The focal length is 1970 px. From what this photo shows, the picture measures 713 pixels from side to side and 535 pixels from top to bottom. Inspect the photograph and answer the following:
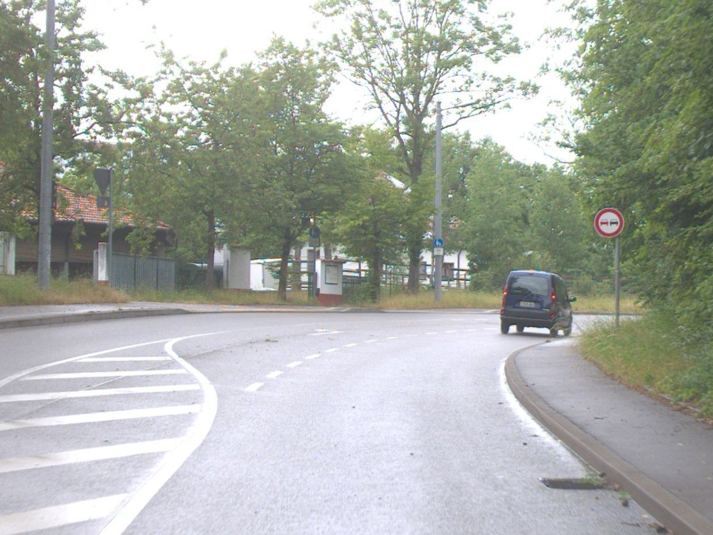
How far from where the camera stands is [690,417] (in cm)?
1869

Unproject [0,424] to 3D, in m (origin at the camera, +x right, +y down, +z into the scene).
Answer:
(-3.10, 1.35, 17.32)

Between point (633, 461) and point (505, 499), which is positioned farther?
point (633, 461)

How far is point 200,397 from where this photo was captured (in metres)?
21.3

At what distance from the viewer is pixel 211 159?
62.3m

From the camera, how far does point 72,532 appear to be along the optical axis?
35.6ft

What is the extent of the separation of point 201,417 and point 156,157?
34048 millimetres

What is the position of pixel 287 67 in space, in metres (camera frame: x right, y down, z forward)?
(-2.46, -7.07, 70.60)

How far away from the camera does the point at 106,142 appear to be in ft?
171

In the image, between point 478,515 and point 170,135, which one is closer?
point 478,515

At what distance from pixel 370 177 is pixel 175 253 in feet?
26.1

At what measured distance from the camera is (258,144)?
64534mm

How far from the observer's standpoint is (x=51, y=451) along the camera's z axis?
15.1 metres

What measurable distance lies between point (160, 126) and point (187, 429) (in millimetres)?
44887

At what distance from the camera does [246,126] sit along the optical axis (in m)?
64.5

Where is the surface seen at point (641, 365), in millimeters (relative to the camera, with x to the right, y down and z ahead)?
(3794, 1290, 26154)

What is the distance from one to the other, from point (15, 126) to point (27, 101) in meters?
0.71

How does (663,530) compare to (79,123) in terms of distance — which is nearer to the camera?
(663,530)

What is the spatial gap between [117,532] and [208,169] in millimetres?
51968

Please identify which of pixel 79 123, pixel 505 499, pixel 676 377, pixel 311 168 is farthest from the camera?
pixel 311 168

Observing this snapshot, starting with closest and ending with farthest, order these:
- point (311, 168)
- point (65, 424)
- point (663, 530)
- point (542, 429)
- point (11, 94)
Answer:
point (663, 530), point (65, 424), point (542, 429), point (11, 94), point (311, 168)

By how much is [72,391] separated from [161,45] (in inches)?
1737

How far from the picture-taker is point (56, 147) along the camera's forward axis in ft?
171
